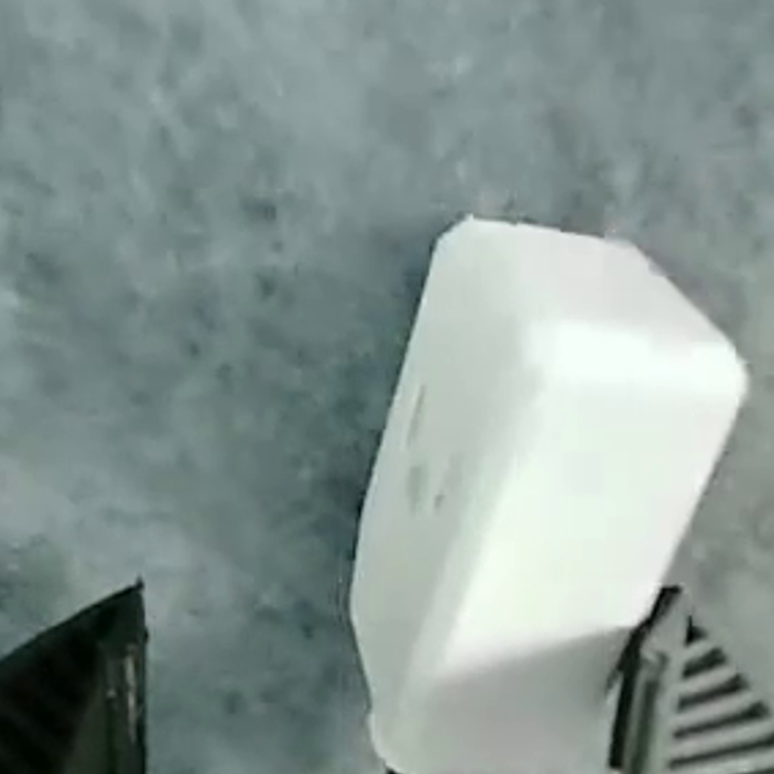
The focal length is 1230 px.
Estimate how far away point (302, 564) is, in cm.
13.8
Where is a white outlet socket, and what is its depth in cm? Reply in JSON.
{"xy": [540, 479], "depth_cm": 10.2}
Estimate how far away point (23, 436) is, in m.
0.127
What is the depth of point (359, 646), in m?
0.130
